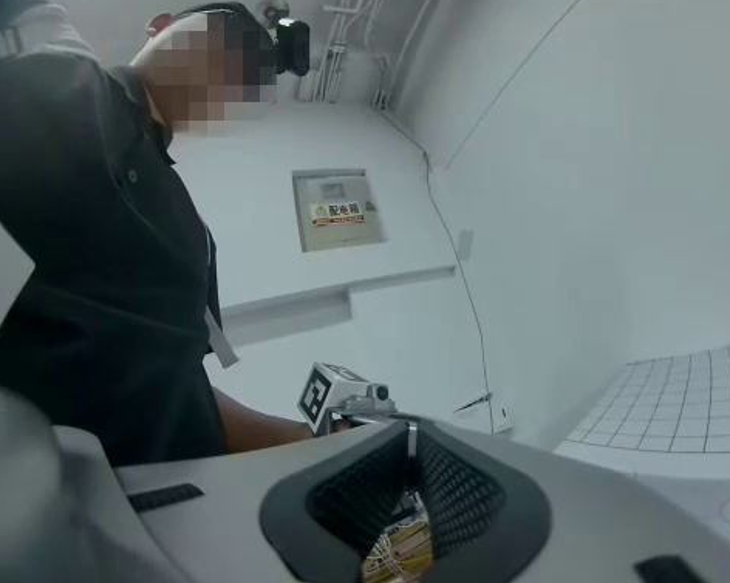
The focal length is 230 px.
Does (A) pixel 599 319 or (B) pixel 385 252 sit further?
(B) pixel 385 252

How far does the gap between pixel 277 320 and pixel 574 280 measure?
1228 millimetres

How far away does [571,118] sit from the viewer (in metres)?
0.492

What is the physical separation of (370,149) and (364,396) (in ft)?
4.717

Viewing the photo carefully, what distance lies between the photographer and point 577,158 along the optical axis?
1.719 ft

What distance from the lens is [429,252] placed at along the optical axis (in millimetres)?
1168

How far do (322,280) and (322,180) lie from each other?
58.3 cm

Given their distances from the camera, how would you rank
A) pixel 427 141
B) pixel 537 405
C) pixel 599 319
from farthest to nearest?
pixel 427 141 → pixel 537 405 → pixel 599 319

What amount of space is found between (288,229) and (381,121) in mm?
1020

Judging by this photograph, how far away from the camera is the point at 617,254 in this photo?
0.467 m

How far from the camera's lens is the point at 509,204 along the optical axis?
0.848 metres

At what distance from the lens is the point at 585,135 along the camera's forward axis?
0.472 metres

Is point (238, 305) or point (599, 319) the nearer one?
point (599, 319)

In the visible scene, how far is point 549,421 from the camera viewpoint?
30.51 inches

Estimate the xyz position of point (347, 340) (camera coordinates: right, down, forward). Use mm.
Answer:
(-85, 225, 1066)

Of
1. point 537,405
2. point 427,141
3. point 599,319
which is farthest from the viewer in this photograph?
point 427,141

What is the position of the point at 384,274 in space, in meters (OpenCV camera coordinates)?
(0.088, -0.080, 1.090)

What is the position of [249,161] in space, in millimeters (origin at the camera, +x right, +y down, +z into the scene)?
(-637, -689, 1167)

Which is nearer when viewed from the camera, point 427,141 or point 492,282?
point 492,282

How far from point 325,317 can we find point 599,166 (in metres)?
1.217

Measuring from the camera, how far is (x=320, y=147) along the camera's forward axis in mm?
1265

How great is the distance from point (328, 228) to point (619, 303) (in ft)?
4.082

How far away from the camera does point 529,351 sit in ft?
2.831
